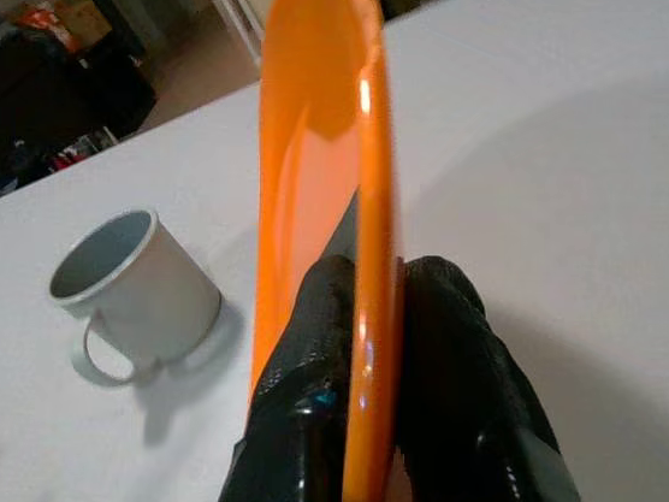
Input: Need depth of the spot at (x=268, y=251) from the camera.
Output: About 23.8 centimetres
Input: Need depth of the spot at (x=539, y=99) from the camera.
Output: About 35.3 centimetres
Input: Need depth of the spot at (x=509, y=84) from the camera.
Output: About 38.5 centimetres
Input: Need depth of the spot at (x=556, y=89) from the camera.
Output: About 35.2 centimetres
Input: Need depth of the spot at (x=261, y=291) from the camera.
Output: About 24.3 centimetres
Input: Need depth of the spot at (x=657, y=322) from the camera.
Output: About 20.5 centimetres
